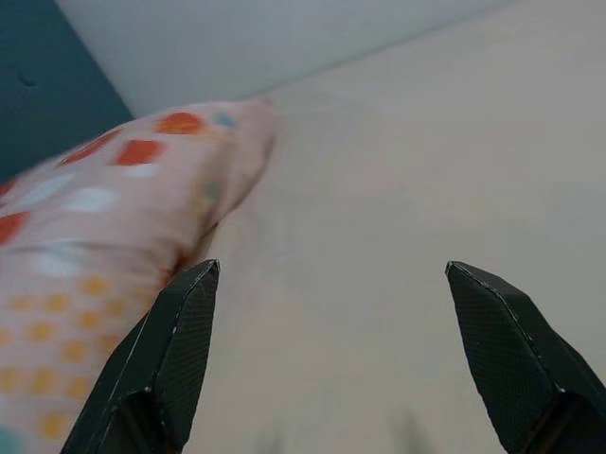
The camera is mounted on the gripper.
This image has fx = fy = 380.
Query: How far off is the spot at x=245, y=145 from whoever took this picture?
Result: 22.1 in
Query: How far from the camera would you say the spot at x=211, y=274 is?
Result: 4.2 in
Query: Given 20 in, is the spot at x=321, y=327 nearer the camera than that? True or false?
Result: True
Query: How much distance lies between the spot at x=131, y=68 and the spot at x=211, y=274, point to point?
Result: 39.0 in
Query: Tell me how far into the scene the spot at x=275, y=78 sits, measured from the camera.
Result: 35.5 in
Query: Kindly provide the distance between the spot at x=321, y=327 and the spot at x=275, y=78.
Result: 29.2 in
